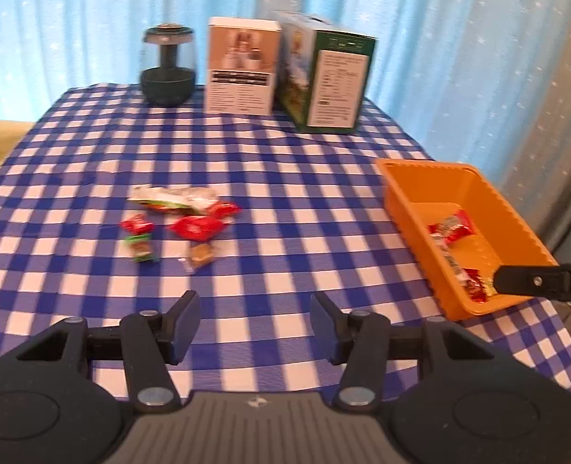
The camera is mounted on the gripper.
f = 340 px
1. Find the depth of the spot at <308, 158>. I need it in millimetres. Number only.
565
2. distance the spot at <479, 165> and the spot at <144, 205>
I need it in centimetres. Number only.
109.2
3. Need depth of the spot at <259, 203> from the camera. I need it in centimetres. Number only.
46.4
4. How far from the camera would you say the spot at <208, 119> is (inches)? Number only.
24.5
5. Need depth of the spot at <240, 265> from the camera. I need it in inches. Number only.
14.9
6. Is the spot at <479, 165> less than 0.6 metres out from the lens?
No
